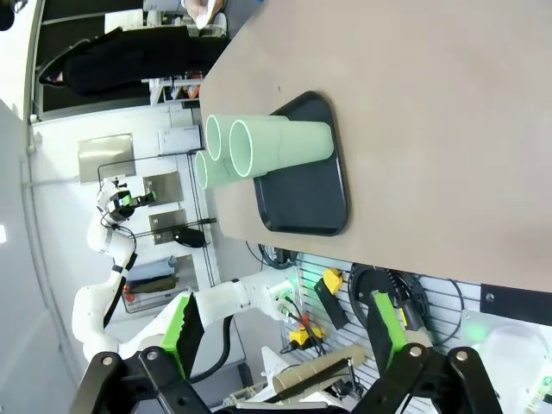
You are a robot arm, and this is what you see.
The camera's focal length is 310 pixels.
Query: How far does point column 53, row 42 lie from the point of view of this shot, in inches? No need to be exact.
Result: 127 in.
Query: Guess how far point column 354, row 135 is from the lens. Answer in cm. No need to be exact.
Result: 47 cm.
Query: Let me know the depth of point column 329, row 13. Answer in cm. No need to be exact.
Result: 45 cm.
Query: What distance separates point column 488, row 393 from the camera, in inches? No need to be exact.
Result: 3 in.
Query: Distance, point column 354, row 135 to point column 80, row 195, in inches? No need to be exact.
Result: 160 in.
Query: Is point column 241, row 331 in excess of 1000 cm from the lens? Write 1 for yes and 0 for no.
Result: 0
